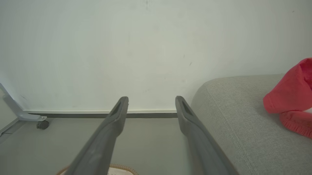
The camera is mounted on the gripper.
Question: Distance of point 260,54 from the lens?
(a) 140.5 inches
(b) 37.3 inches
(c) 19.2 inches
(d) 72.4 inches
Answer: (c)

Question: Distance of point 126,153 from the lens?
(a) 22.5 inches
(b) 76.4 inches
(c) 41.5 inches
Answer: (a)

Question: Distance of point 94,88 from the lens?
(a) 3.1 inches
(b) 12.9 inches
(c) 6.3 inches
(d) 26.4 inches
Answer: (d)

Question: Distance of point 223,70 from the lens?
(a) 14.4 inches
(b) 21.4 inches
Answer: (b)

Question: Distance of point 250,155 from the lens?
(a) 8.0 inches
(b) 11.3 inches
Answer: (a)

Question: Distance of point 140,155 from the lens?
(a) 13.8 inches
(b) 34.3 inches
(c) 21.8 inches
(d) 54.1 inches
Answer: (c)

